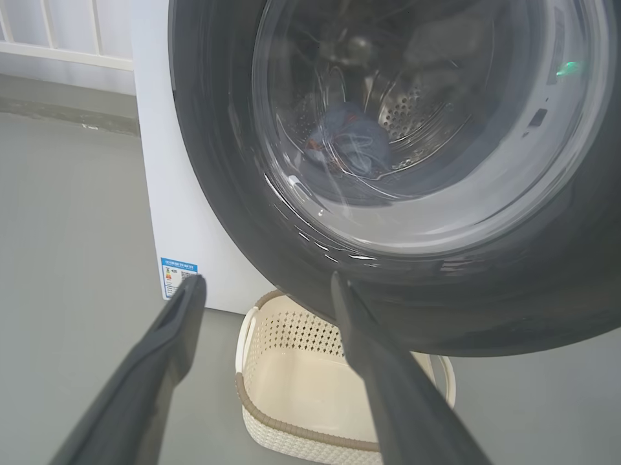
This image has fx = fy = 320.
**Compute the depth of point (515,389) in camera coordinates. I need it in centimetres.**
Estimated at 59 centimetres.

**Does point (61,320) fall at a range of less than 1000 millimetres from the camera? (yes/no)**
Yes

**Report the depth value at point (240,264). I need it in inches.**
Somewhere near 20 inches.

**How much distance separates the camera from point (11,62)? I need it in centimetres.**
The depth is 100 centimetres.

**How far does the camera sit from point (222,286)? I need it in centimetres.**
The camera is 54 centimetres from point (222,286).

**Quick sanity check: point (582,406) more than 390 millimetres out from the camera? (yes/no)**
Yes

